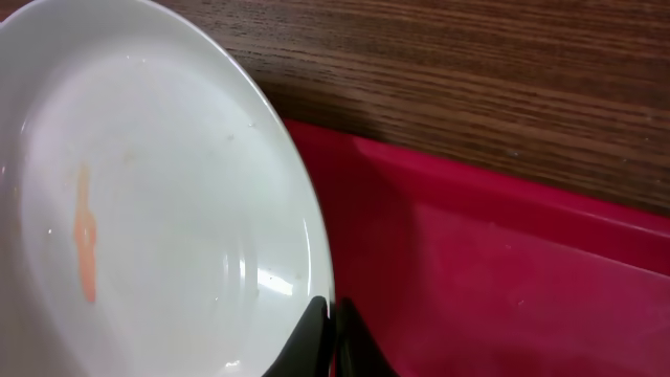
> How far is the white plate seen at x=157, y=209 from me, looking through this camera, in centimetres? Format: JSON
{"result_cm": 13.4}
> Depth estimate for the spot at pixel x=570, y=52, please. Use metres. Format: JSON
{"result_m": 0.105}
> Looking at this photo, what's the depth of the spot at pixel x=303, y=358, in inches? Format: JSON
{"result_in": 2.4}
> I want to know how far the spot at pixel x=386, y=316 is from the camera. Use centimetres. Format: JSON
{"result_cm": 12.1}
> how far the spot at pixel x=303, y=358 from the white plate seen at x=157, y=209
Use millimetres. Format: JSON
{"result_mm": 99}
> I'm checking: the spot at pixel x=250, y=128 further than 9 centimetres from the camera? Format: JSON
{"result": true}
